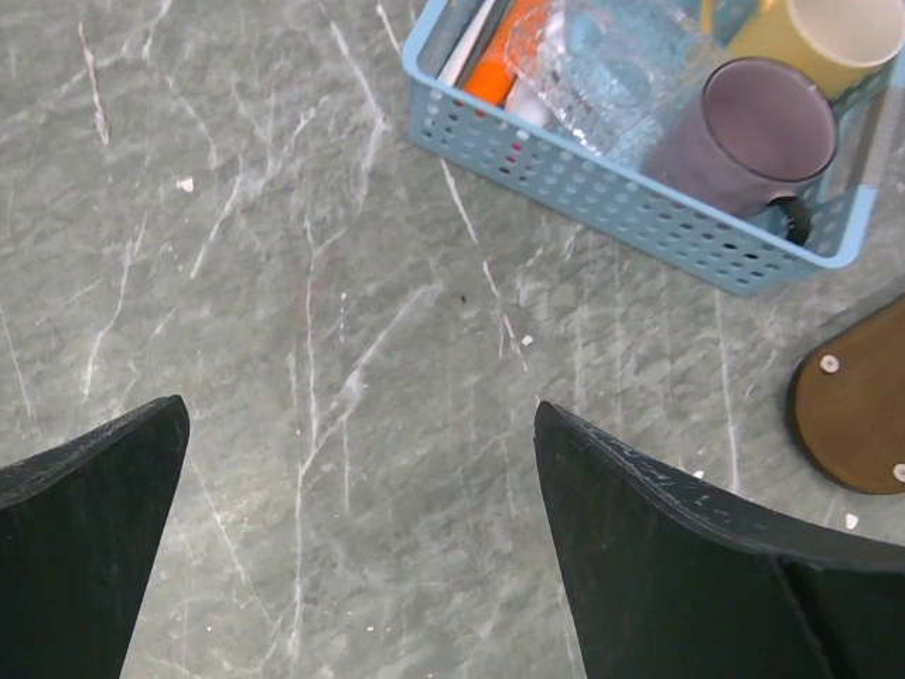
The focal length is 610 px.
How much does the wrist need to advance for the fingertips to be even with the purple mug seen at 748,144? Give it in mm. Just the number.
253
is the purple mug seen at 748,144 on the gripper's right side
yes
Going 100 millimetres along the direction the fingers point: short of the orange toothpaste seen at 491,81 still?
yes
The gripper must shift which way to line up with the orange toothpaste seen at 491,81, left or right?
right
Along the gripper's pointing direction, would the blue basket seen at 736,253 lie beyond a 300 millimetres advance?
no
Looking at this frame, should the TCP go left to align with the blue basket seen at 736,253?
no
